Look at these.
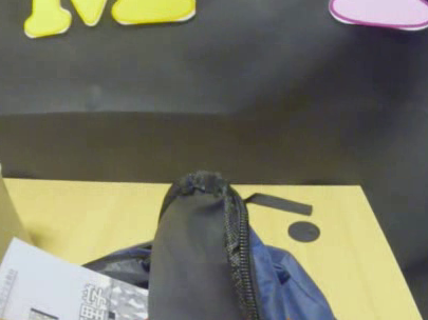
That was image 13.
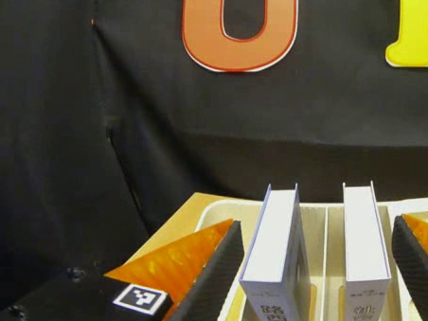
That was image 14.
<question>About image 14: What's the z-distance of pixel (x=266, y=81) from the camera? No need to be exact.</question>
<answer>approx. 0.51m</answer>
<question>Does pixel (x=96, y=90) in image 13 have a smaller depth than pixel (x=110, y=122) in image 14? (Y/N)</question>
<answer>Y</answer>
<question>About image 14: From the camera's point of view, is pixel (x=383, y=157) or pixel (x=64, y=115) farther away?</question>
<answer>pixel (x=64, y=115)</answer>
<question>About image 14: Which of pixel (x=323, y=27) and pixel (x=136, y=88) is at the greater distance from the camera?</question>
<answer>pixel (x=136, y=88)</answer>
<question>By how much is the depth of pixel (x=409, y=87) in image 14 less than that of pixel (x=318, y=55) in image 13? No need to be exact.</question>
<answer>0.12m</answer>
